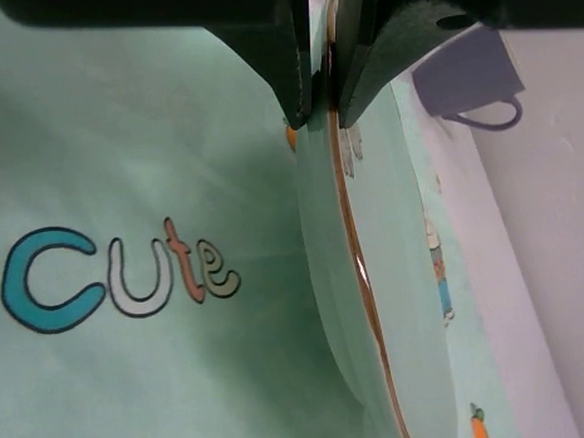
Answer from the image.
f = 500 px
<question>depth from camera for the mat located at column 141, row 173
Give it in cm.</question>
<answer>around 15.6 centimetres</answer>
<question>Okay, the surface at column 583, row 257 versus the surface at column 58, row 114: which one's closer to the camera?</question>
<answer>the surface at column 58, row 114</answer>
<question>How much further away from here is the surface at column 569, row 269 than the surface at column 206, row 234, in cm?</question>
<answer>around 51.2 centimetres</answer>
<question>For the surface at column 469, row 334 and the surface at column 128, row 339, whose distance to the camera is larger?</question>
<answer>the surface at column 469, row 334</answer>
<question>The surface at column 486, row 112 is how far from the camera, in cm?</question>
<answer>around 75.5 centimetres</answer>
